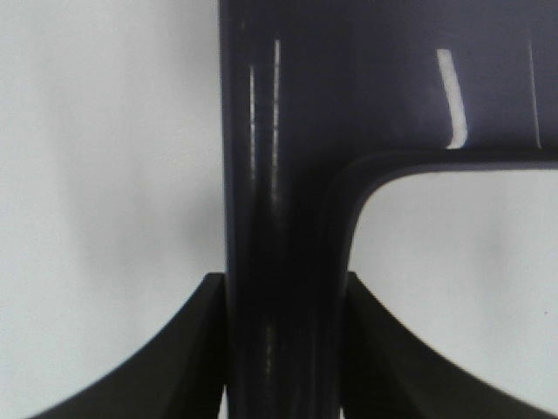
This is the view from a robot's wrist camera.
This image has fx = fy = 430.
Under 17 inches from the camera, the surface at column 392, row 305?
(A) Yes (B) No
-> (A) Yes
The surface at column 141, row 93 or the surface at column 207, row 279, which one's closer?
(A) the surface at column 207, row 279 (B) the surface at column 141, row 93
-> (A) the surface at column 207, row 279
What distance separates the surface at column 127, row 233 from the camera?
(A) 7 inches (B) 2 inches (C) 3 inches
-> (A) 7 inches
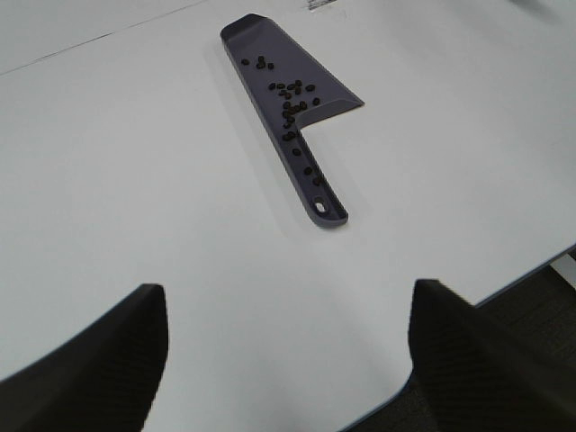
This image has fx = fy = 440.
Under 10 inches from the camera, the surface at column 285, row 271?
(A) No (B) Yes
-> (A) No
The surface at column 30, row 324 or the surface at column 159, row 103, which one's closer?
(A) the surface at column 30, row 324 (B) the surface at column 159, row 103
-> (A) the surface at column 30, row 324
What distance separates the surface at column 162, row 32 from the camera?
(A) 24 inches (B) 45 inches
-> (A) 24 inches
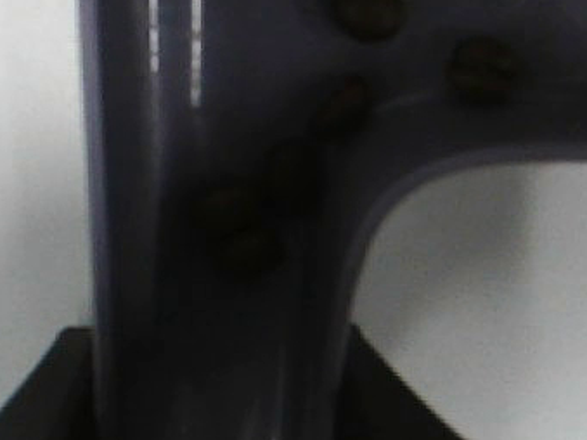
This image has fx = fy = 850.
Under 9.8 inches from the camera, the surface at column 59, row 80?
(A) Yes (B) No
-> (A) Yes
The surface at column 579, row 234 or the surface at column 355, row 421, which one's closer?
(A) the surface at column 579, row 234 (B) the surface at column 355, row 421
-> (B) the surface at column 355, row 421
What distance separates the surface at column 172, row 234 from the camera?
(A) 6 inches (B) 4 inches (C) 9 inches
-> (B) 4 inches
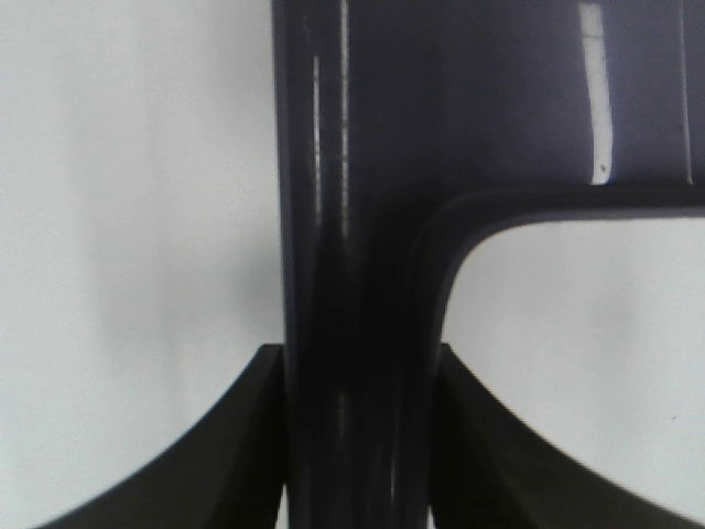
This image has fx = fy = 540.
Under 9.6 inches from the camera, the surface at column 206, row 337?
(A) No (B) Yes
-> (B) Yes
The surface at column 607, row 138 or the surface at column 567, row 330, which one's closer?
(A) the surface at column 567, row 330 (B) the surface at column 607, row 138
-> (B) the surface at column 607, row 138
What distance separates the surface at column 38, row 338 from the camera?
(A) 11 inches (B) 7 inches (C) 18 inches
-> (B) 7 inches
